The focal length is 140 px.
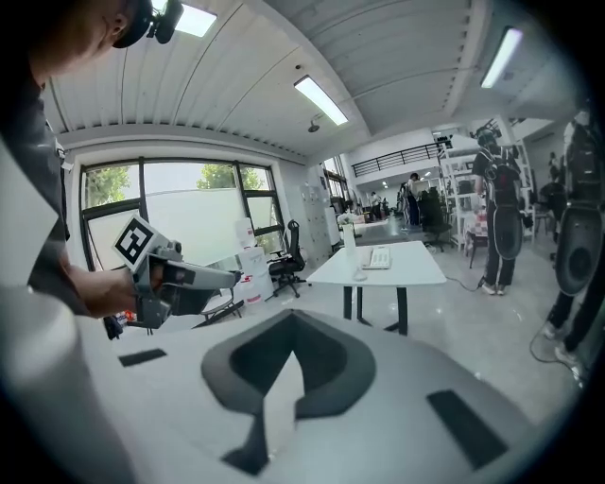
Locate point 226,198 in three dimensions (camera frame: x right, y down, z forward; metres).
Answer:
(-1.306, -0.827, 2.449)

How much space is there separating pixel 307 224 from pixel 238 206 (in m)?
1.453

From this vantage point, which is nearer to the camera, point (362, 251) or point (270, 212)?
point (362, 251)

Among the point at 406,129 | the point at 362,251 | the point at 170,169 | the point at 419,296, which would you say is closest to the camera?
the point at 362,251

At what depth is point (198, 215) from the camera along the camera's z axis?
205.8 centimetres

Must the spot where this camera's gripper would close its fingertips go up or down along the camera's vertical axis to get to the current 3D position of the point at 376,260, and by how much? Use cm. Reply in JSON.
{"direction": "down", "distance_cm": 5.2}

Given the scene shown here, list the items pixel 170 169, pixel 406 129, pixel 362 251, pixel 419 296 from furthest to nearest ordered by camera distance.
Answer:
pixel 406 129, pixel 170 169, pixel 419 296, pixel 362 251

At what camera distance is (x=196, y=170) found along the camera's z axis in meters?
2.020

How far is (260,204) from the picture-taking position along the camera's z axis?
310.8 cm

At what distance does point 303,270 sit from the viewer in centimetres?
311.7

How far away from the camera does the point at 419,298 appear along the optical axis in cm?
126.8

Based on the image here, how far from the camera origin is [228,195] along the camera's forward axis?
2.483 m

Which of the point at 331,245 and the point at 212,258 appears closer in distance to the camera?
the point at 212,258

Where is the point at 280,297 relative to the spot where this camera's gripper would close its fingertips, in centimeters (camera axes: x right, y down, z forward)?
(-25.1, 82.4, 207.6)

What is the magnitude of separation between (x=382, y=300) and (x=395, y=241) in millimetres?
1998

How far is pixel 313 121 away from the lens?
1920 millimetres

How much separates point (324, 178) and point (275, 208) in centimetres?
237.6

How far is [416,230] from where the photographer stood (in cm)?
304.9

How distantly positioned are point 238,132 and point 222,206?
1378 mm

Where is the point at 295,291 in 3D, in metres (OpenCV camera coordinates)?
(-0.017, 0.760, 2.129)

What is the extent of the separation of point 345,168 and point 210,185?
4778 mm

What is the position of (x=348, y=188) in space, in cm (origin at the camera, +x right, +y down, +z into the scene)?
(198.6, -206.0, 510.2)

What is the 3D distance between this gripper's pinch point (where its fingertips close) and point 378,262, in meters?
0.790

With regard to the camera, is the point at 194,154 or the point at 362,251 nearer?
the point at 362,251

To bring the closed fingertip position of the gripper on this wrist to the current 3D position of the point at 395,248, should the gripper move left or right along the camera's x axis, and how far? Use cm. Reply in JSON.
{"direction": "right", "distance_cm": 76.8}

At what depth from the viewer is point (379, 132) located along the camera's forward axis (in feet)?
8.379

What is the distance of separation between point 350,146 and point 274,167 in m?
1.957
